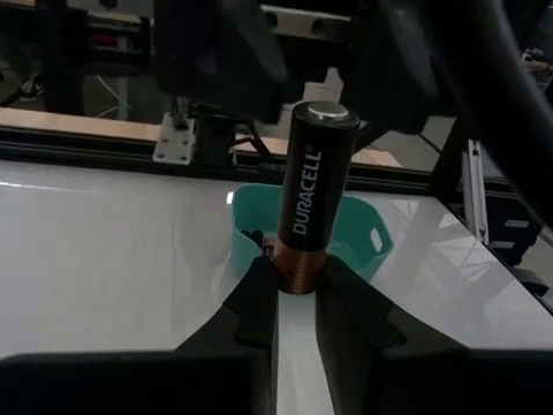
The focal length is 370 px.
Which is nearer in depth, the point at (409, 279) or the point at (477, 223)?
The point at (409, 279), I think.
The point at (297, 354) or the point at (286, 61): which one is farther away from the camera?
The point at (297, 354) is farther.
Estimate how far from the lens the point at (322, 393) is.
Looks like 281 mm.
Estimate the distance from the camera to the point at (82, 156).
The point at (82, 156) sits about 488 mm away.
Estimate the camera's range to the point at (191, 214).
445 mm from the camera.
